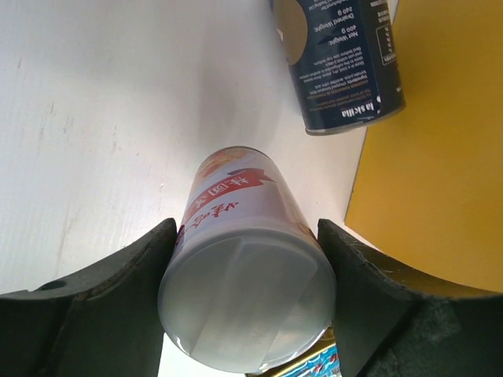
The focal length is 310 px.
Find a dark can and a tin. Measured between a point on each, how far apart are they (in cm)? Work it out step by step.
Dark can: at (338, 41), depth ≈ 18.3 cm
Tin: at (247, 290), depth ≈ 10.5 cm
Offset in the image plane ≈ 13.5 cm
Depth offset = 18.3 - 10.5 = 7.8 cm
Total distance = √(offset in the image plane² + depth offset²) = √(13.5² + 7.8²) = 15.6 cm
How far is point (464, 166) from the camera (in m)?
0.184
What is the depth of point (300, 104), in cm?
22.4
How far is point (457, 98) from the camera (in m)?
0.192
